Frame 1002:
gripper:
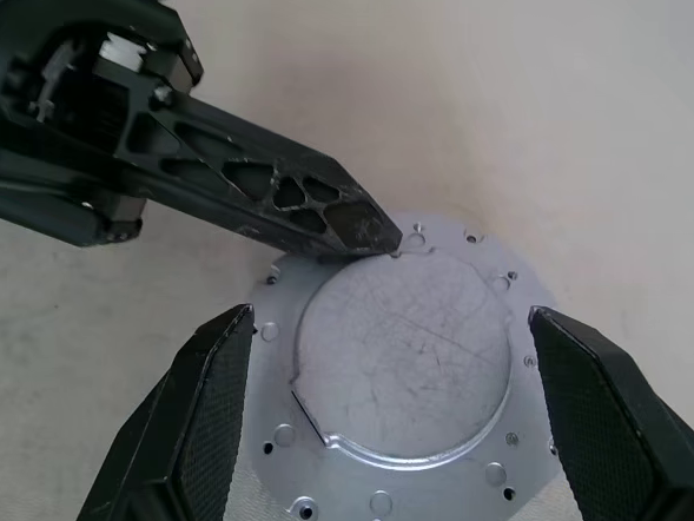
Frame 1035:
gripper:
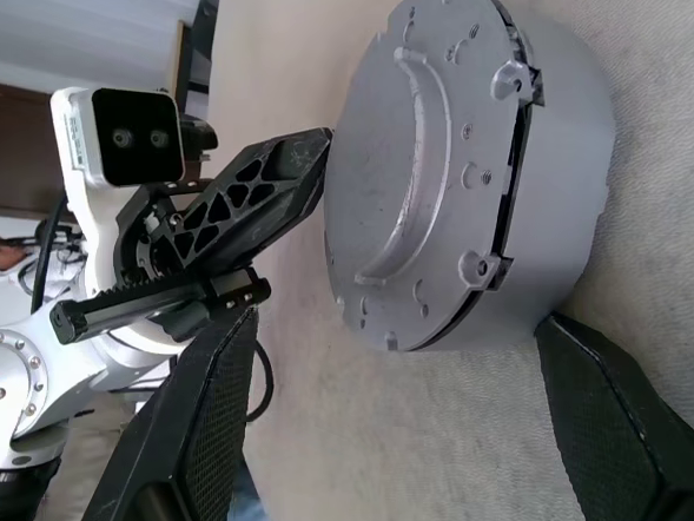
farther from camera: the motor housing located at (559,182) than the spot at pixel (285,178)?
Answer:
no
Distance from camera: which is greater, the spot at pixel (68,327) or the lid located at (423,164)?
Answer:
the spot at pixel (68,327)
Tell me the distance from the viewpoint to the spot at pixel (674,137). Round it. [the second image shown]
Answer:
~3 inches
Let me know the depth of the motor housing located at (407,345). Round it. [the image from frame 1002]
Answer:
~4 inches
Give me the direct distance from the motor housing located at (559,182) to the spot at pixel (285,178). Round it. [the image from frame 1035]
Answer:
~3 inches
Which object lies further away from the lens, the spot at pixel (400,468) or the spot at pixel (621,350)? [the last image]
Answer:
the spot at pixel (400,468)
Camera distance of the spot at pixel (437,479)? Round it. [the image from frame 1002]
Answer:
~4 inches
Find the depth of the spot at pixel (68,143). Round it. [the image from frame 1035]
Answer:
~7 inches
